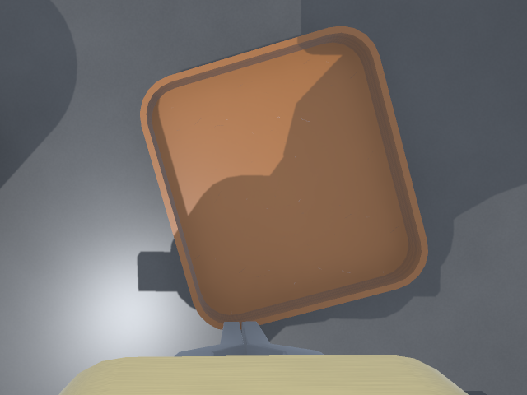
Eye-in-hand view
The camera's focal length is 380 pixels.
How far does the arm still need to advance before the fingertips are even with the tray at pixel (285,178)? Tell me briefly.

Still 0.008 meters.

What is the lateral distance, with direction, from the gripper tips to the tray at pixel (285,178)? Answer in a sentence.

My estimate is 0.018 meters to the right.

How far forward must the end effector still travel before its fingertips draw even with point (473,279)? Answer in a sentence.

That'd be 0.010 meters.

How much should the hand move in the plane at right angles to the fingers to point right at point (434,278)? Tell me briefly.

Approximately 0.076 meters to the right and 0.024 meters up.

